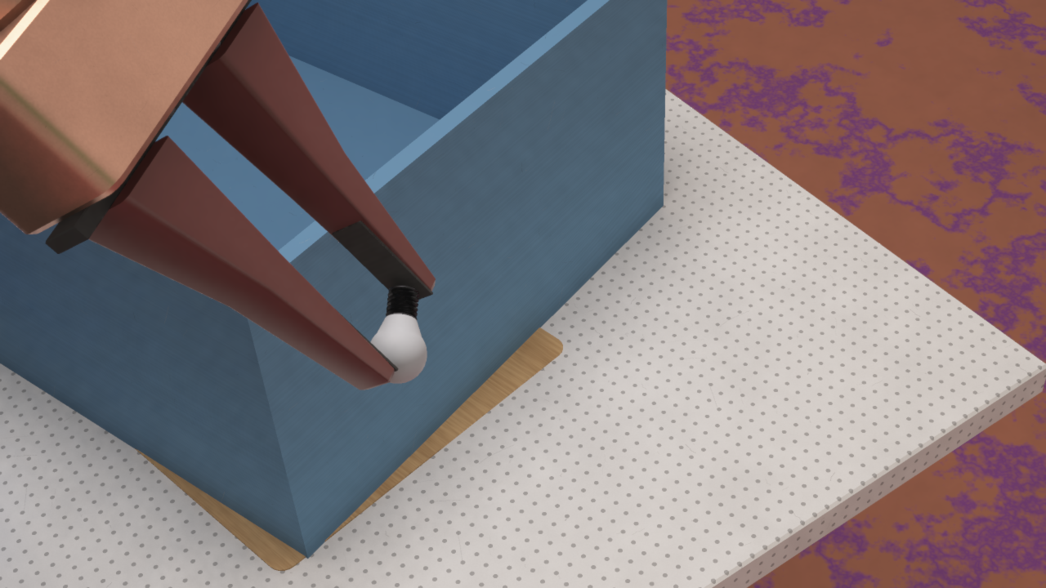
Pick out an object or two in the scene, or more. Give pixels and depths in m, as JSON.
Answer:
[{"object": "bulb", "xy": [402, 334], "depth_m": 0.538}]

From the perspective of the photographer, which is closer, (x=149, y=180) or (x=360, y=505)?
(x=149, y=180)

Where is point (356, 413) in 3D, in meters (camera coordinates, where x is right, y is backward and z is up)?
(-0.100, -0.890, -0.072)

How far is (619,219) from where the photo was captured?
3.542 feet

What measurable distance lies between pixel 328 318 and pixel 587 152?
511 mm

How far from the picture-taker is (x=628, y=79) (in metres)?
1.01

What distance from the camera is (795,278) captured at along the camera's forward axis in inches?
42.06

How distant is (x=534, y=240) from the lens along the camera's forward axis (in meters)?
0.99

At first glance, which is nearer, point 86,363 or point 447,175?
point 447,175

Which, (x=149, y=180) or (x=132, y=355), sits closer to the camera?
(x=149, y=180)

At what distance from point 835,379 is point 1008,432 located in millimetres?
1174

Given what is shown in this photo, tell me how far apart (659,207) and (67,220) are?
715mm

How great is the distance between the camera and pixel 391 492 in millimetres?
944

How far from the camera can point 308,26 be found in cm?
125.8

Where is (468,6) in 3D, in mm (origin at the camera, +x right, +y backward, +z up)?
(-41, -1118, 216)

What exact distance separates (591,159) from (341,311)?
0.818ft

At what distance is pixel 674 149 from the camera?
1183 millimetres

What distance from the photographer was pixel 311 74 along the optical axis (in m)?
1.28
